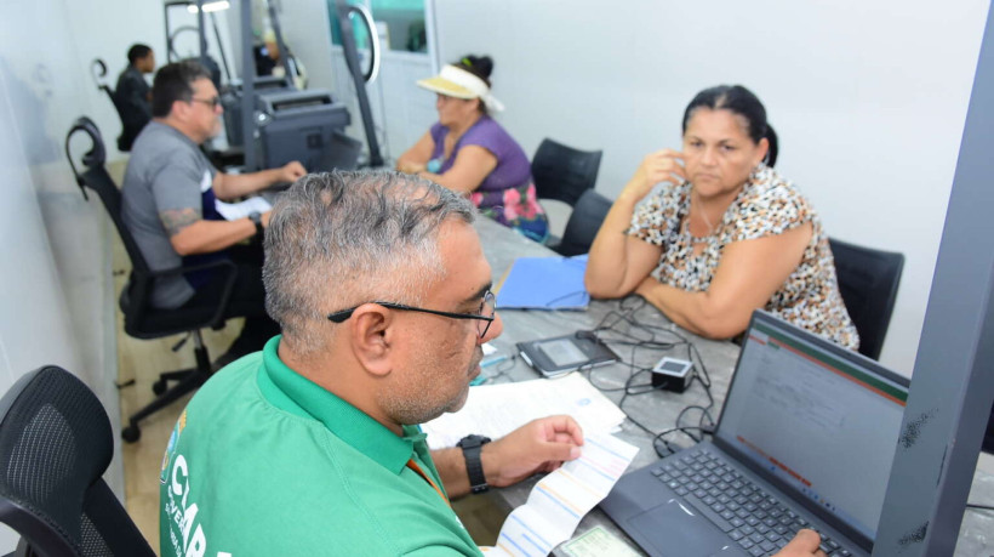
### Report the depth value at the white paper document at (526,408). Round it. Write numbers in words.
One hundred four centimetres

### How far is the eyeglasses at (478,316) from where the picture was taken? Round it. Write numbers in words.
Seventy-four centimetres

### Distance from camera to the blue folder at (544,284) minus distance to the small black device at (566,353): what is it? Round it. Write numbers in words.
Twenty-four centimetres

### Could you check which is nearer to the camera, the spot at (958,267) or the spot at (866,183)?
The spot at (958,267)

### How far back from the lens is the spot at (169,121)? Round it. Write numbers in words.
One hundred seventy-six centimetres

### Work out how far the spot at (622,263) is from the camera's viewpoint. Round it. Write numbers in words.
One hundred thirty-five centimetres

